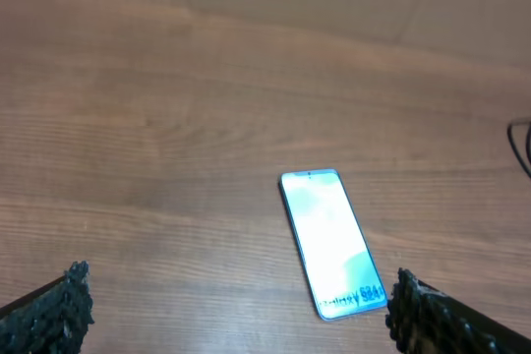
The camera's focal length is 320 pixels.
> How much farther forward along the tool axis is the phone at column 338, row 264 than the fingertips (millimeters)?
183
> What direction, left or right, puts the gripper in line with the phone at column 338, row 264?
right
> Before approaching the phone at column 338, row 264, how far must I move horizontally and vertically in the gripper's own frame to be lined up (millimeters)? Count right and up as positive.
[96, -150]
